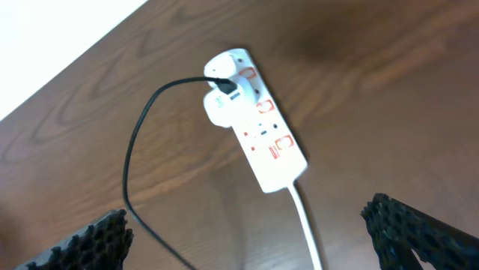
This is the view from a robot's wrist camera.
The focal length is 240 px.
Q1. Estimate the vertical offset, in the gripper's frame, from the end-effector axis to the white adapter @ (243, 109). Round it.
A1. 3 centimeters down

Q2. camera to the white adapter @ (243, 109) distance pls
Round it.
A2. 31 centimeters

